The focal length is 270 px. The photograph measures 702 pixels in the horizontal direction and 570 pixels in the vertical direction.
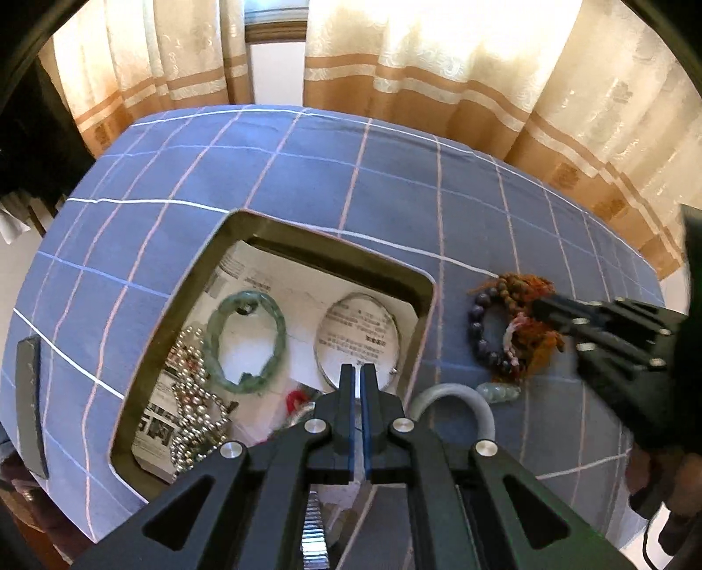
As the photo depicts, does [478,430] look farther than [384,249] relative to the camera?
No

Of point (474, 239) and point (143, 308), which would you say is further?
point (474, 239)

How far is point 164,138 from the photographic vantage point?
0.848 feet

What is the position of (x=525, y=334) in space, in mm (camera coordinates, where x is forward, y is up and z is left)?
(186, -27, -140)

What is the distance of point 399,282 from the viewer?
0.589 ft

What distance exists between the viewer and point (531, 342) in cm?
18.4

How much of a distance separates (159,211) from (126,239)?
45 millimetres

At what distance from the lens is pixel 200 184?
22.5cm

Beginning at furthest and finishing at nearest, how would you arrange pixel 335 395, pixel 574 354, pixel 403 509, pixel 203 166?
pixel 203 166 → pixel 574 354 → pixel 403 509 → pixel 335 395

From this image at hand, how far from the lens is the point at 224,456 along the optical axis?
61 mm

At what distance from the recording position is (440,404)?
175 mm

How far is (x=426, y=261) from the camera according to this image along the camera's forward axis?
0.724 feet

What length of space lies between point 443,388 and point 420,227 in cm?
14.1

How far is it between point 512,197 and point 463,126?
0.467 meters

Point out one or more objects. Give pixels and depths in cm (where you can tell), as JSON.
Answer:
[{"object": "open box", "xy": [200, 281], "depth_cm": 16.5}, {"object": "thin silver bangle", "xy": [323, 325]}, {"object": "dark flat bar", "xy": [29, 395]}, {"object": "purple bead bracelet", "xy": [478, 333]}, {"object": "green jade bangle", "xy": [281, 327]}, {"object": "pale jade bangle", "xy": [478, 401]}]

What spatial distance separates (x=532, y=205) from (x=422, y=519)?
0.365 metres

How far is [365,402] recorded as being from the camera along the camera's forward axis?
3.64 inches

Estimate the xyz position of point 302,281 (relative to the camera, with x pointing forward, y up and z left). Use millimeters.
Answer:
(196, 15, 38)
